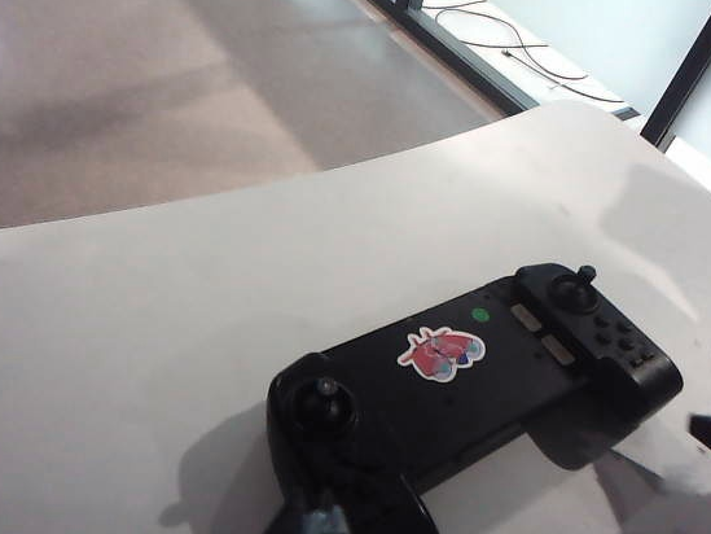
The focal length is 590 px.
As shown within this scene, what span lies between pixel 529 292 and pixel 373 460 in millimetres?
151

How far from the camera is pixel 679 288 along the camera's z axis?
0.424 m

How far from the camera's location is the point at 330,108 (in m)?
1.745

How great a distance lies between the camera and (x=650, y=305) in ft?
1.338

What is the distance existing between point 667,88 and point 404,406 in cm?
136.5

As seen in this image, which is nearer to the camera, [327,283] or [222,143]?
[327,283]

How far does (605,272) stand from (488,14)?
2159 mm

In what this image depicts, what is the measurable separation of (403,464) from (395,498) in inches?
0.63

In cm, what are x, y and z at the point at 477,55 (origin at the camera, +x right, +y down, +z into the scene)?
(41.4, -72.0, 201.0)

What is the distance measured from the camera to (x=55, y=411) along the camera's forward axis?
0.936 feet

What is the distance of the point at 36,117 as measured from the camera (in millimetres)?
1496

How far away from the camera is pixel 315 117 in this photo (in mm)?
1700

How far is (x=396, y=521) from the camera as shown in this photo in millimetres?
238

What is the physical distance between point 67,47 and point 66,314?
1.688m

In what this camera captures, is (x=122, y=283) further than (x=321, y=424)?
Yes

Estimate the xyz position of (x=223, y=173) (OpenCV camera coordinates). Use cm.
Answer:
(-32.8, -23.3, 147.2)

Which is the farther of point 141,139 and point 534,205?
point 141,139

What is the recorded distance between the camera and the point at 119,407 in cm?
29.3

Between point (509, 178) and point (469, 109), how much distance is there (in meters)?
1.474

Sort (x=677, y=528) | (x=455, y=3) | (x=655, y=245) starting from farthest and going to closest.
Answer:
(x=455, y=3) → (x=655, y=245) → (x=677, y=528)

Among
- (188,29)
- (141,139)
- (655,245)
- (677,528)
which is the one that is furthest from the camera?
(188,29)

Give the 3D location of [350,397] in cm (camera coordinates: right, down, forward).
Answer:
(-0.2, 6.1, 27.4)

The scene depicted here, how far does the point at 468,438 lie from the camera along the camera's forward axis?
0.926 feet
